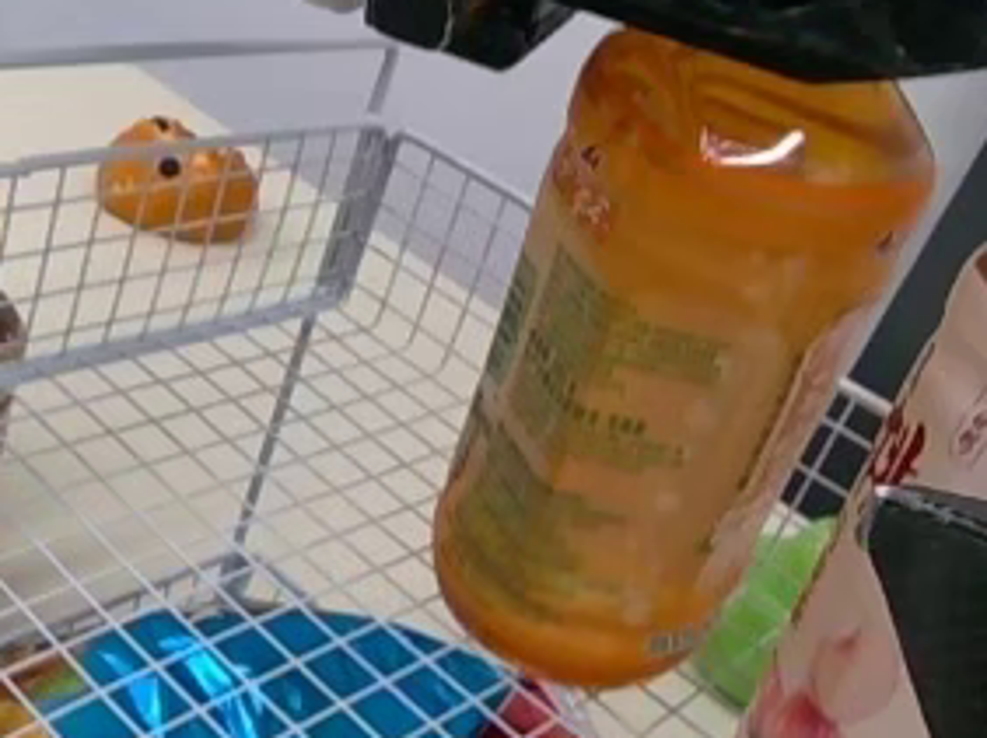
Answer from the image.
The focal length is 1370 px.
Set the gripper width for the orange bottle near (x=726, y=215): how wide is it?
[A] 53 millimetres
[B] 8 millimetres
[C] 29 millimetres
[D] 15 millimetres
[A] 53 millimetres
What's the range from the camera to the orange bottle near (x=726, y=215)?
[A] 290 millimetres
[B] 193 millimetres
[B] 193 millimetres
